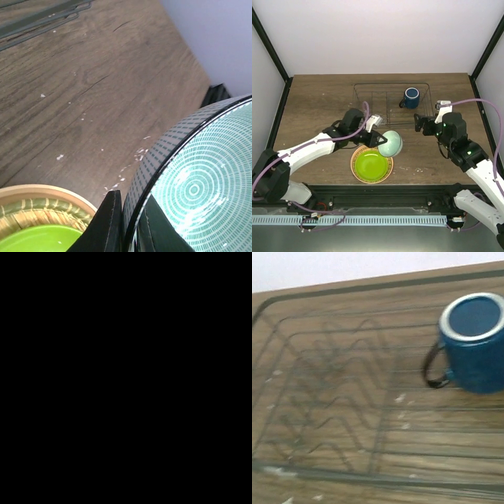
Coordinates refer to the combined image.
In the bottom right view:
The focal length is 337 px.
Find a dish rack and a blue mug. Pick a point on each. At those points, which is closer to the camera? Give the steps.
Dish rack: at (397, 284), depth ≈ 61.4 cm
Blue mug: at (477, 344), depth ≈ 34.1 cm
Comparison: 34.1 < 61.4
Closer: blue mug
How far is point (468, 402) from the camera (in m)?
0.419
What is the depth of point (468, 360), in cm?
36.0
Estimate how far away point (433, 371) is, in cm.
46.7
